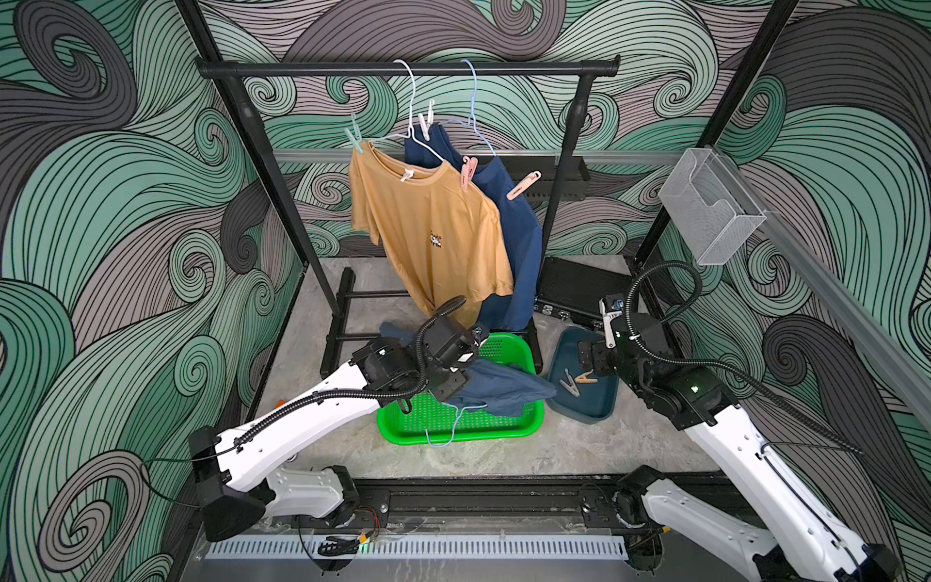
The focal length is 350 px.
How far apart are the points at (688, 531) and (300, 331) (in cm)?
99.9
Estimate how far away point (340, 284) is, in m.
1.14
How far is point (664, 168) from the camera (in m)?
1.02
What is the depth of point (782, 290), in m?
0.74
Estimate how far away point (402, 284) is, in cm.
94.4
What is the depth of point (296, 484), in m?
0.52
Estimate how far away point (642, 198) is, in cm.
109.9
